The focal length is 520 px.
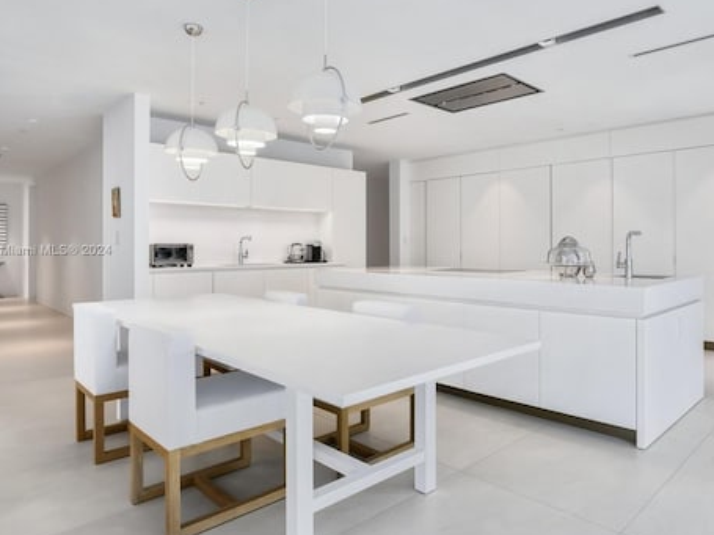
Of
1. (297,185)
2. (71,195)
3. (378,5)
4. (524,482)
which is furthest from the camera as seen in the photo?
(71,195)

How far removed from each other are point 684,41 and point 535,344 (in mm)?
2720

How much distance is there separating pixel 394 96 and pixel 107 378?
3281 mm

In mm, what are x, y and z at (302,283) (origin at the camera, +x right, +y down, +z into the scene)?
(-619, 177, 6218)

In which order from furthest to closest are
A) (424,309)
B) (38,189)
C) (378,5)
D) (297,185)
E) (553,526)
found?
(38,189) > (297,185) > (424,309) > (378,5) > (553,526)

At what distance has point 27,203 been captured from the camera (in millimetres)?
12296

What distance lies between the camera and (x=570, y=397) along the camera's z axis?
10.3 feet

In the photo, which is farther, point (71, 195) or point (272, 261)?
point (71, 195)

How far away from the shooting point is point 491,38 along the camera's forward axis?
3357mm

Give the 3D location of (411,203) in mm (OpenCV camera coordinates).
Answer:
(906, -1046, 8391)

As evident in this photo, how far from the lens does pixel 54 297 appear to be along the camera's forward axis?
32.8 ft

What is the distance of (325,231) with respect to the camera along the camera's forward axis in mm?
6899

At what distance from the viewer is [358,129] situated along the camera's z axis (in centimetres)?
621

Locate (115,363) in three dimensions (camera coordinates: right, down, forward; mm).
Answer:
(-1275, 507, 2971)

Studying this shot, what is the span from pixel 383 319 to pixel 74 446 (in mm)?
1955

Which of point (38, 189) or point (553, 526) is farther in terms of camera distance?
point (38, 189)

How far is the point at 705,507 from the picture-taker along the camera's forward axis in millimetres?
2162

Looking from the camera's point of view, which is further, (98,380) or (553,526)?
(98,380)

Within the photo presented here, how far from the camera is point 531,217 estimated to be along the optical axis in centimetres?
675

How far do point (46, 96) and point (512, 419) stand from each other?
16.3ft

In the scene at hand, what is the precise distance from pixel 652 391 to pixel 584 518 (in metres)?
1.08

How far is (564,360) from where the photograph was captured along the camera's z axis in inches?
124

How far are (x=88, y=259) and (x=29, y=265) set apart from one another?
550cm
